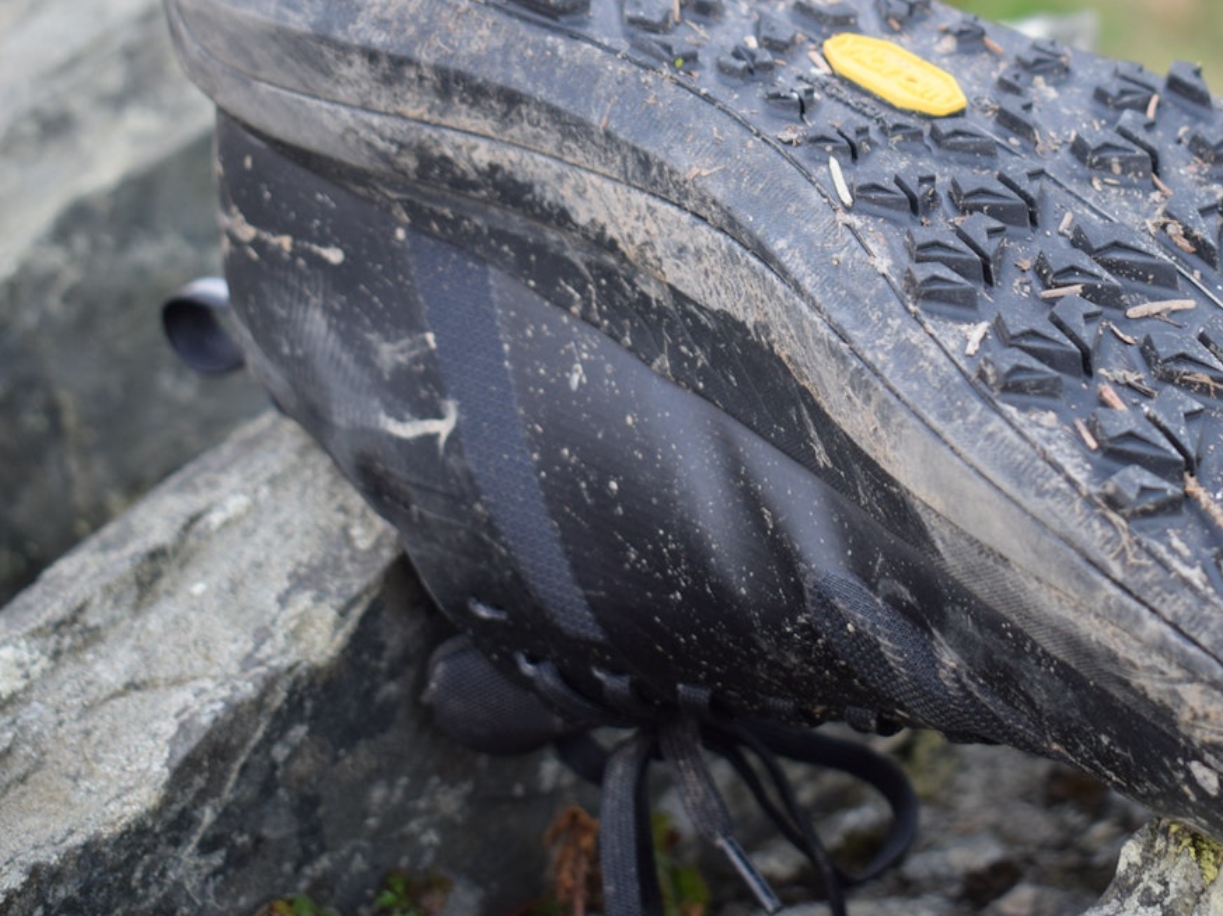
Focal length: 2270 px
**Question:** what is distance of the shoe upper to the camera
Report lengths in cm. Leave out the unit.
**Answer:** 34.4

**Question:** The yellow vibram label — depth, in cm? Leave out the unit.
**Answer:** 39.3

**Question:** Depth to the point at <1124, 633>, please. Report lengths in cm. Leave out the unit.
**Answer:** 33.4

**Question:** How far does the camera sit from the point at <837, 58>, in cm? Leave out the unit.
**Answer:** 39.4

**Question:** What's the 3D distance the shoe upper near <928, 380> to the point at <1163, 259>, in cm? Leave out the unit.
**Answer:** 4.9

**Question:** Tell me the distance between the camera and the point at <1163, 259>. Report lengths in cm. Leave out the unit.
**Answer:** 36.7

**Question:** Where along the depth axis is the point at <460, 247>, counting from the camera, in cm? Leave out the unit.
**Answer:** 40.3

